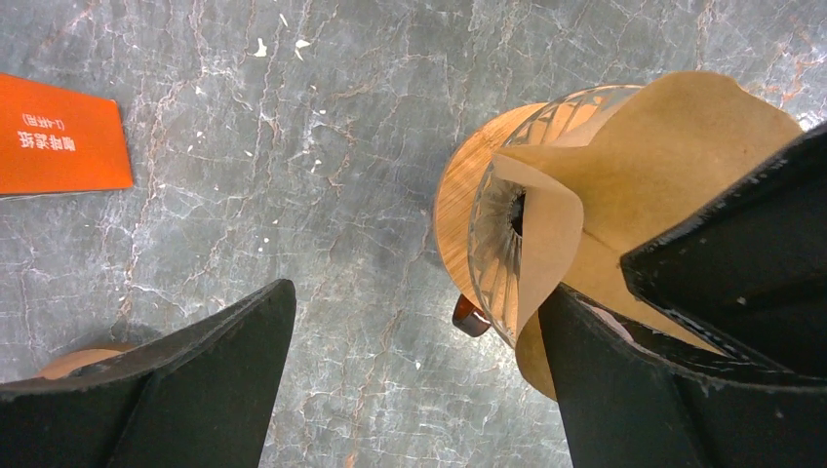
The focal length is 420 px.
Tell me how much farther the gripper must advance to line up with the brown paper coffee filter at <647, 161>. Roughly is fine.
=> 20 millimetres
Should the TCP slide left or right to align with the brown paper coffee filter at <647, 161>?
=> right
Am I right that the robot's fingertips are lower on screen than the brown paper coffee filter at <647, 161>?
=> yes
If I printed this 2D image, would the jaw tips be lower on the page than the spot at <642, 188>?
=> yes
